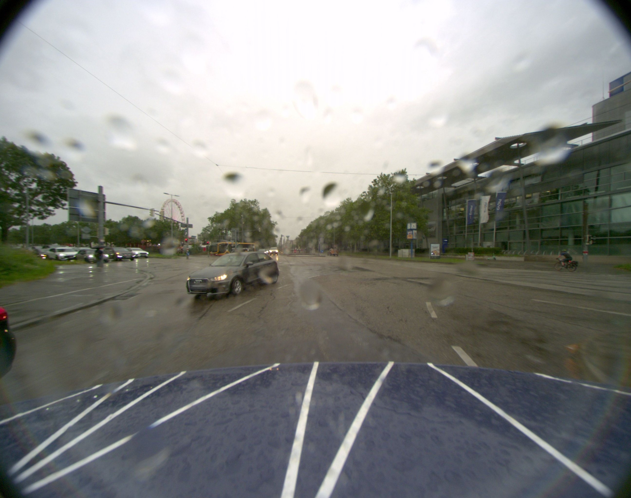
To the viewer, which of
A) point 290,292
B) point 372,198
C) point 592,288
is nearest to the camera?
point 290,292

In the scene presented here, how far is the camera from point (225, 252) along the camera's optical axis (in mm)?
50035

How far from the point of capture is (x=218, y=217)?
6046 centimetres

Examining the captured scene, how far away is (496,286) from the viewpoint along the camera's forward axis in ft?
30.0

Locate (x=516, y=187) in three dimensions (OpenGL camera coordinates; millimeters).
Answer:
(37470, 11959, -41476)

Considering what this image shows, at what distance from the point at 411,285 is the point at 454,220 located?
6072 centimetres

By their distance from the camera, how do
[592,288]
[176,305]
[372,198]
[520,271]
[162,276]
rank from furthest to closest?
[372,198], [520,271], [162,276], [592,288], [176,305]

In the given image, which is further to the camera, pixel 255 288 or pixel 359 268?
pixel 359 268

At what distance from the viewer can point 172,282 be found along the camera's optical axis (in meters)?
11.2

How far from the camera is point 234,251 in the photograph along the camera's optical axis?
52508 millimetres

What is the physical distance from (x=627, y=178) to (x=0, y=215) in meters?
72.4

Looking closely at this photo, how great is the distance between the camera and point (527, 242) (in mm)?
40438

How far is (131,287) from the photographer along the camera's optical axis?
10.1 meters

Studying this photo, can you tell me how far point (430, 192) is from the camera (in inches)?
2701

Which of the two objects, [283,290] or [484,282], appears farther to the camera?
[484,282]

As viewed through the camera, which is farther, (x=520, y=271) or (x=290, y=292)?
(x=520, y=271)

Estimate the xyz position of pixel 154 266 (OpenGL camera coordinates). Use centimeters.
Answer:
(-1413, -134, -1928)

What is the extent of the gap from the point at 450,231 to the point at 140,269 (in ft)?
179

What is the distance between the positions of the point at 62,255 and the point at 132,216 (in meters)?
37.2

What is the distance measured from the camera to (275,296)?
761 centimetres

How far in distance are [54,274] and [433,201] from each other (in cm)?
6956

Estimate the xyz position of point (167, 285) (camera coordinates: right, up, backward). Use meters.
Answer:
(-6.98, -1.60, -10.36)

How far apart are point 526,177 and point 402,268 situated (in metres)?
42.3
